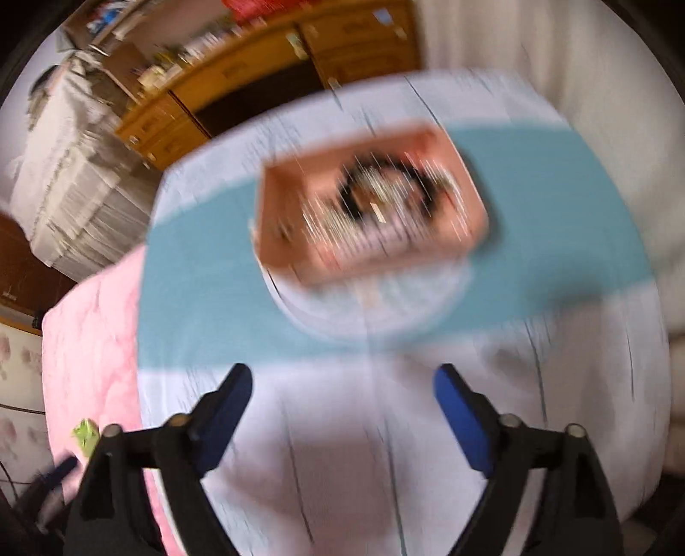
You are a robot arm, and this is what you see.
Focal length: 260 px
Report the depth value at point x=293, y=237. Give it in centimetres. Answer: 24.4 cm
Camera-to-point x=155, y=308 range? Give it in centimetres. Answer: 28.3 cm
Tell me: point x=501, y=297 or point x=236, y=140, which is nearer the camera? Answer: point x=501, y=297
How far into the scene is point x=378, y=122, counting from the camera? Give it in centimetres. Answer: 26.7 cm
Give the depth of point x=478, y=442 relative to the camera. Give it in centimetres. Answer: 6.7 cm
